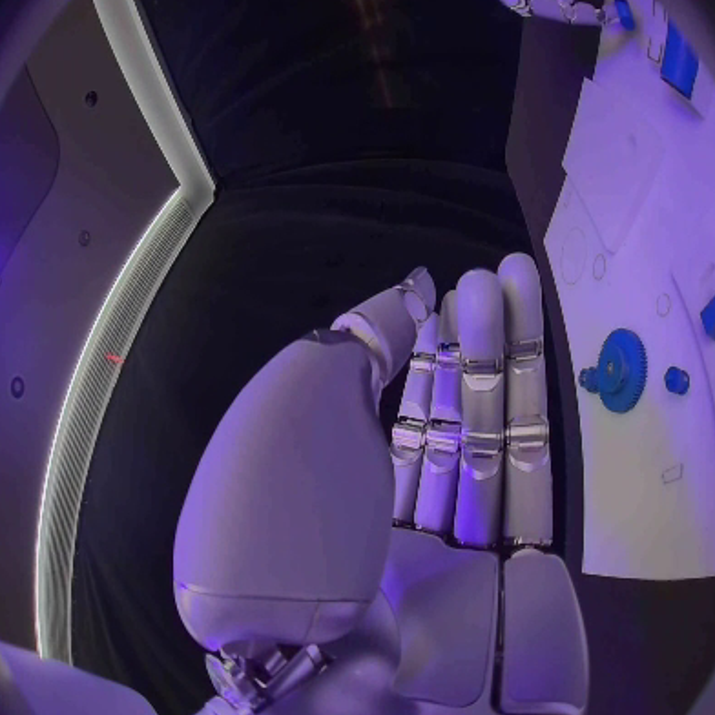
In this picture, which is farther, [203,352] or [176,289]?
[176,289]

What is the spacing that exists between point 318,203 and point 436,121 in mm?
631

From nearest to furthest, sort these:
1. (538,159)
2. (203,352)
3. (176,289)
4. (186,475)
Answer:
1. (538,159)
2. (186,475)
3. (203,352)
4. (176,289)

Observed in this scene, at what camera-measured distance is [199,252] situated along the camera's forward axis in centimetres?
118.3

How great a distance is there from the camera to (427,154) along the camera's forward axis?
3.391ft

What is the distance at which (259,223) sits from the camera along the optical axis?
112.8 cm

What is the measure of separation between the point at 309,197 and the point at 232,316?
0.606 m

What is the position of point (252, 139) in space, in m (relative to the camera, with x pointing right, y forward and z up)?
(-0.683, 1.308, 1.145)

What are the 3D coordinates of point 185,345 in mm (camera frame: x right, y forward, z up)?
(-707, 874, 50)

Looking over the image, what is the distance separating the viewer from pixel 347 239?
90.0cm

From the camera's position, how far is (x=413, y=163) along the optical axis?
1.073 metres

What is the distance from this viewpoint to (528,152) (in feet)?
1.281

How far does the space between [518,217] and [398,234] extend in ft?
1.605

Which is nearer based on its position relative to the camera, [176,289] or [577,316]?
[577,316]

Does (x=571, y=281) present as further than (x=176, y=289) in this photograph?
No

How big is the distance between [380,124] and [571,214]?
112.5 centimetres

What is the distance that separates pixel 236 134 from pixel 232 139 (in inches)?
2.05

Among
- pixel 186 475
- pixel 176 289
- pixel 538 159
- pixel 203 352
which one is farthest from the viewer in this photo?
pixel 176 289

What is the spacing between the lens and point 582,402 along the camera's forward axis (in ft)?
0.673

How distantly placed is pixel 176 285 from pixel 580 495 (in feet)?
5.221

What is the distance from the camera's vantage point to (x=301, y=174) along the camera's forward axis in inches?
50.19

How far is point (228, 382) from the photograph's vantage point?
741 millimetres

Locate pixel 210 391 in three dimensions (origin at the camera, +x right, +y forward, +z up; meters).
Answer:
(-0.495, 0.744, -0.083)
